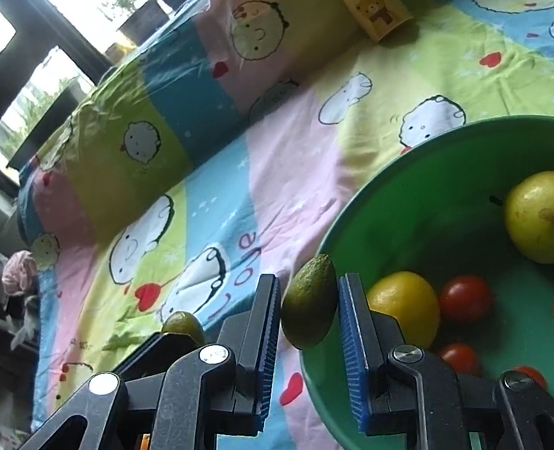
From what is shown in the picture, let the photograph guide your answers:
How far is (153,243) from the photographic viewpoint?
19.76 inches

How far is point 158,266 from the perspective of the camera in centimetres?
46.9

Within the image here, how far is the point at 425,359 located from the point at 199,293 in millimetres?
319

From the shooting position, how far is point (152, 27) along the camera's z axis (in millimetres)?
1144

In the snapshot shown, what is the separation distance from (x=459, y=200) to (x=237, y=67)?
0.412 metres

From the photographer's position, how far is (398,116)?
0.348 meters

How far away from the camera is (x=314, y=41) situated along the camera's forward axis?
501 millimetres

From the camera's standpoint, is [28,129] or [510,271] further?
[28,129]

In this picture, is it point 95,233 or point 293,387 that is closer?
point 293,387

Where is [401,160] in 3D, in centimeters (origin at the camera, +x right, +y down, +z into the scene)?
(7.8, -4.0, 21.8)

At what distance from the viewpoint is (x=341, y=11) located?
471mm

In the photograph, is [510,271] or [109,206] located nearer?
[510,271]

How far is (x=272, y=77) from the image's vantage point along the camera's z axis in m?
0.532

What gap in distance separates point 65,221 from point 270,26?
1.758 feet

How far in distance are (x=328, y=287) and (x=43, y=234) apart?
75.2 centimetres

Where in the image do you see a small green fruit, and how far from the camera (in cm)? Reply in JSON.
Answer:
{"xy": [310, 301], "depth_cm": 11.5}

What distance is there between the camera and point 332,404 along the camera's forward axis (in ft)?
0.515

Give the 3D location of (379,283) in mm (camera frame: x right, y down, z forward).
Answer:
(61, 35, 212)
